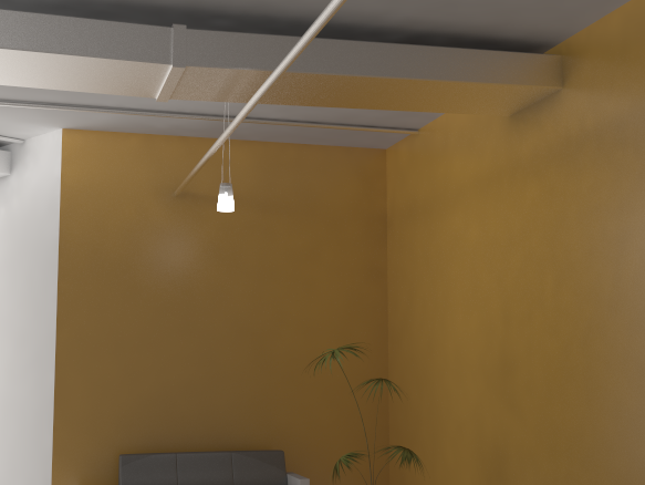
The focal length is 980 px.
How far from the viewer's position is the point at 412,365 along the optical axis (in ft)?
37.8

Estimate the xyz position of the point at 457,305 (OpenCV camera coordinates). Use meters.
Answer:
(1.43, 0.66, 10.37)

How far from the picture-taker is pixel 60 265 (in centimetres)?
1131

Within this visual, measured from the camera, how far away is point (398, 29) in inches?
320

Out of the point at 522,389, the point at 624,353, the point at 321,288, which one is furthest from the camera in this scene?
the point at 321,288

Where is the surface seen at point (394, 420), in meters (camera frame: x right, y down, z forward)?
(0.88, 2.18, 12.03)

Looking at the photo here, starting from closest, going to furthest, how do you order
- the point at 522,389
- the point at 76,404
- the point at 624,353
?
the point at 624,353 < the point at 522,389 < the point at 76,404

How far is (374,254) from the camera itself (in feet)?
40.7

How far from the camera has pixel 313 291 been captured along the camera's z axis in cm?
1213

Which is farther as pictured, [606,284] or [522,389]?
[522,389]

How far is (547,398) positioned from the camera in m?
8.50

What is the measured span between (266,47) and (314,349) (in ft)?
17.1

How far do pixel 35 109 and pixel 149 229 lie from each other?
1953 mm

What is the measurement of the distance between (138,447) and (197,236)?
256 centimetres

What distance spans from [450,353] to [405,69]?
3652 millimetres

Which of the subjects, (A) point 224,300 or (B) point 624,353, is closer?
(B) point 624,353

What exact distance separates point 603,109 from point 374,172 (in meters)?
5.00

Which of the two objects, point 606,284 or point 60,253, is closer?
point 606,284

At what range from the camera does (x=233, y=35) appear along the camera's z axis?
7.64 m

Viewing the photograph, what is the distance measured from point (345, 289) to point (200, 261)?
185 cm

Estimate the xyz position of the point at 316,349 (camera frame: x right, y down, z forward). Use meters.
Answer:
(-0.07, 1.31, 12.06)

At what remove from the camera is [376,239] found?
12450 millimetres

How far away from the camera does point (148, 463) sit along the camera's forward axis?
10935 mm
